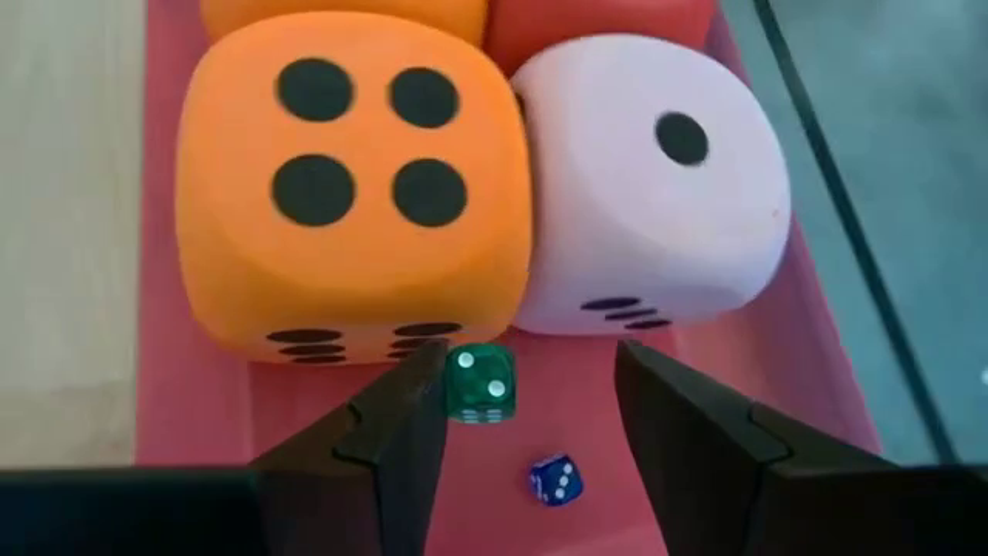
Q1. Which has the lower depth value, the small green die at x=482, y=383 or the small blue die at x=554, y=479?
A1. The small green die.

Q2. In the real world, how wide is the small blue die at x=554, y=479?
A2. 0.018 m.

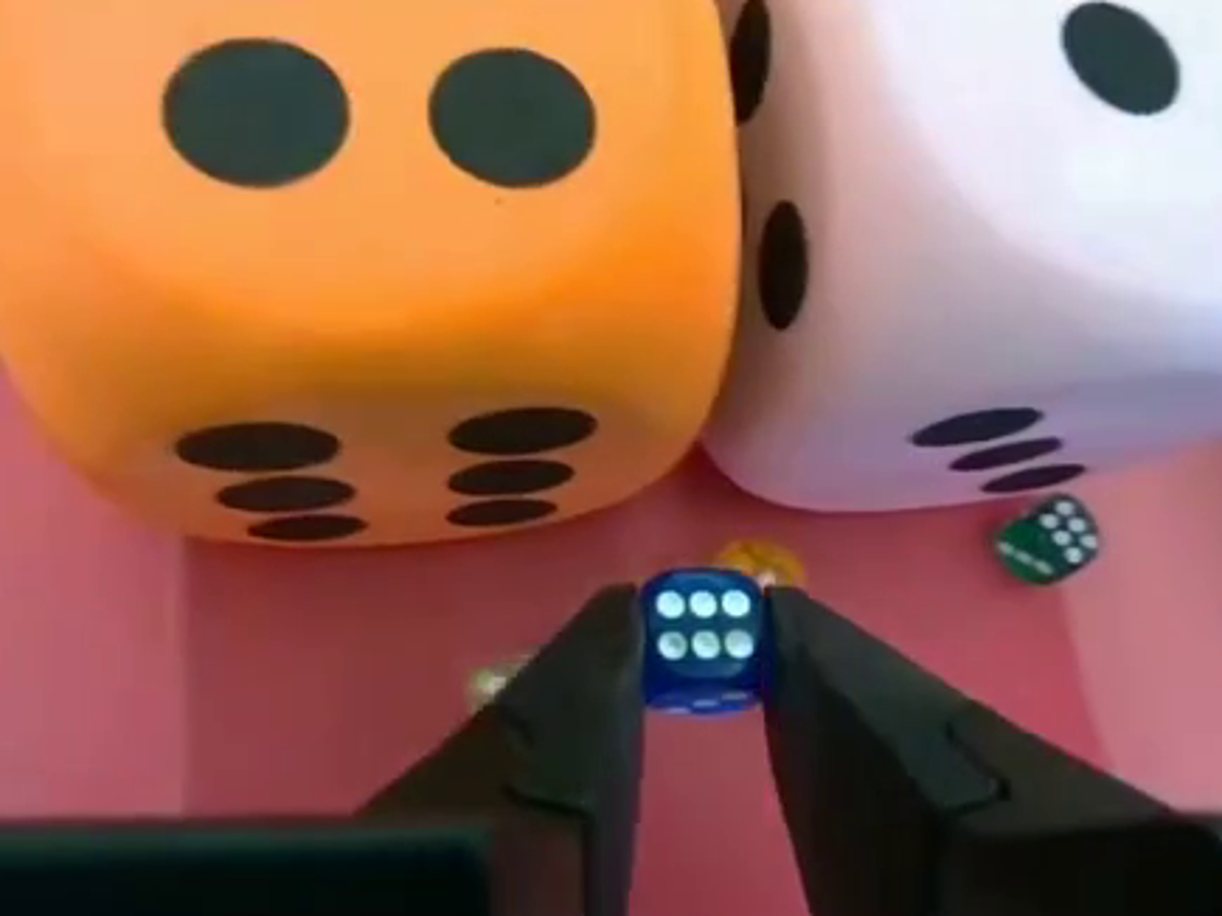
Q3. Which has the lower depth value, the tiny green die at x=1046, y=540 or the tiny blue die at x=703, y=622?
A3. The tiny blue die.

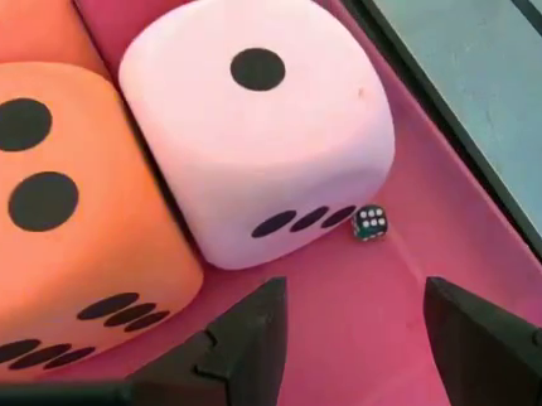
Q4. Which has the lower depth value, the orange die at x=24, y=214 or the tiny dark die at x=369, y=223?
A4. The orange die.

